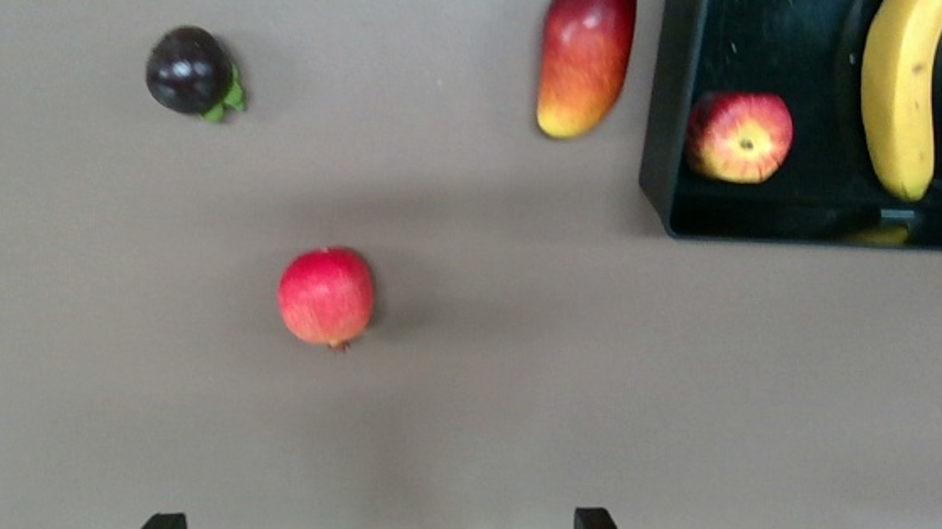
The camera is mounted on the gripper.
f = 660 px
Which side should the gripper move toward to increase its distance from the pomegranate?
right
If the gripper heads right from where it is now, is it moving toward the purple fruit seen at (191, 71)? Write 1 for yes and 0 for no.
0
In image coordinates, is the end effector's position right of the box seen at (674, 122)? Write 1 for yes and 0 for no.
0
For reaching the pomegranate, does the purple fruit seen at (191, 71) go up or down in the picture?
down
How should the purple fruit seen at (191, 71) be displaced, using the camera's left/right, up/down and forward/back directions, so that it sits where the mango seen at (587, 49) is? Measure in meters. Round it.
right by 0.27; up by 0.01; back by 0.01
